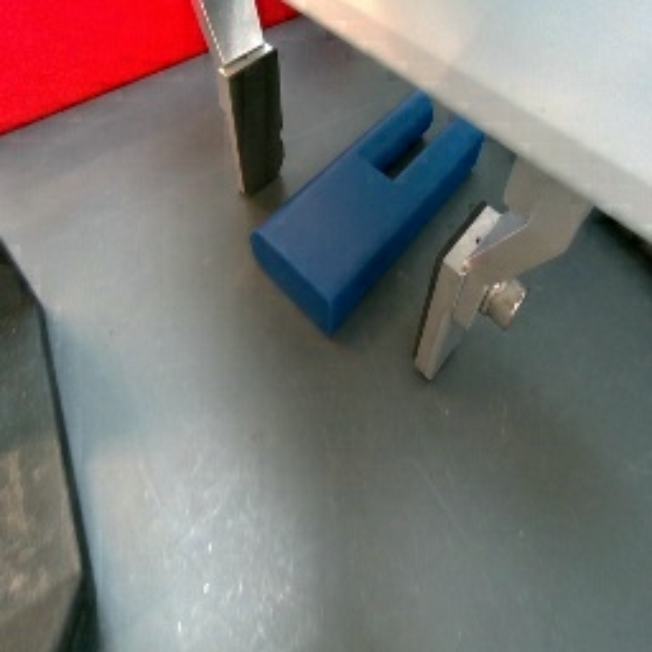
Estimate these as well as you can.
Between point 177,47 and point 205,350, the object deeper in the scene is point 177,47.
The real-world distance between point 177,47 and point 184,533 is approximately seven inches.
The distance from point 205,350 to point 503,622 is four inches.
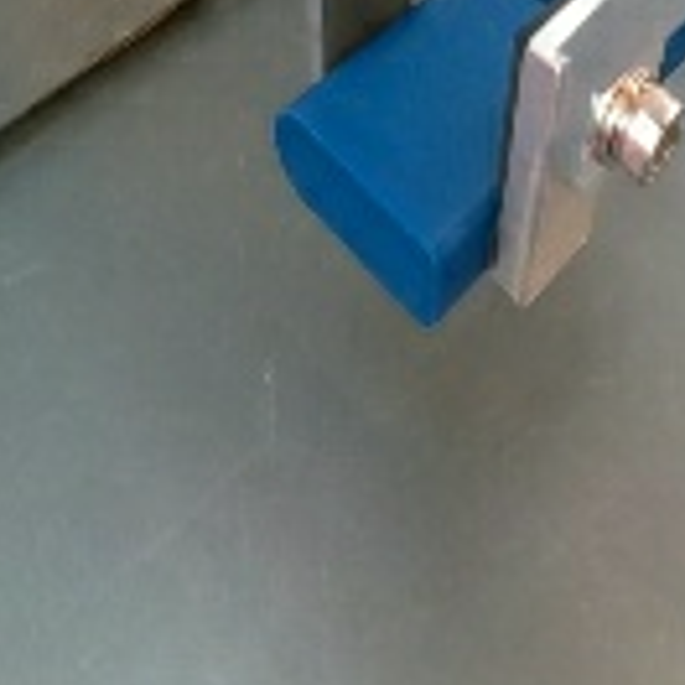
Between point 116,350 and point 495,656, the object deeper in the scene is point 116,350.
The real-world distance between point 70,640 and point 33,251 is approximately three inches.
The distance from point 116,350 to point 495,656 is four inches.
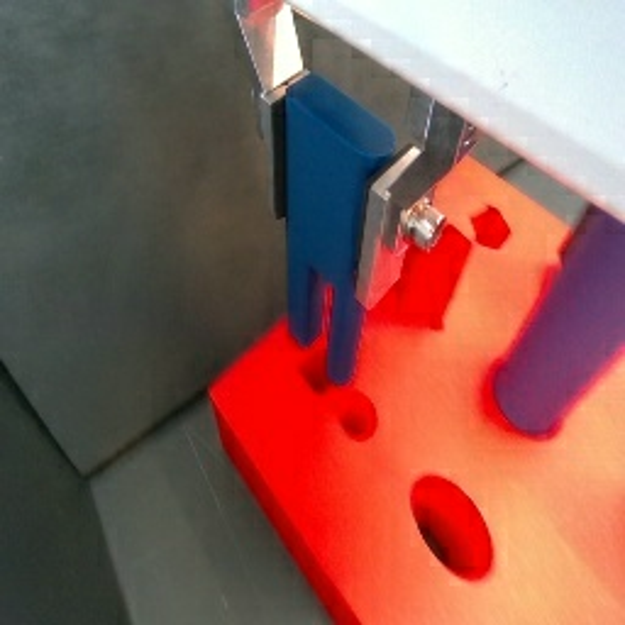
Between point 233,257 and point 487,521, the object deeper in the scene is point 233,257.
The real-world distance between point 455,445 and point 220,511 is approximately five inches.
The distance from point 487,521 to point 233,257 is seven inches.
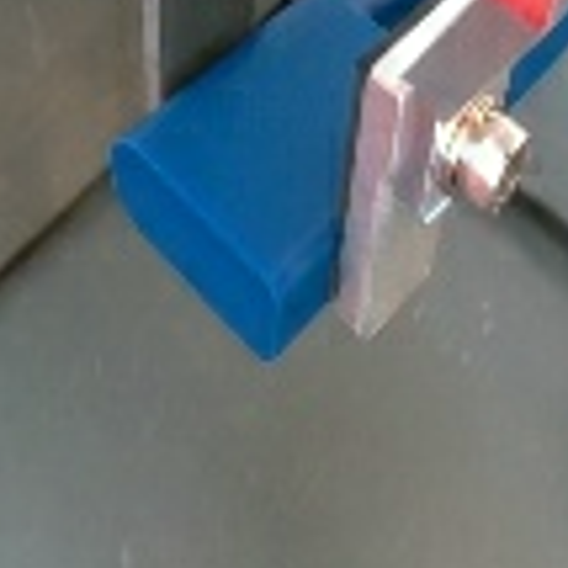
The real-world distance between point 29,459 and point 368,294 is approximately six inches.
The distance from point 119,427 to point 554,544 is six inches.
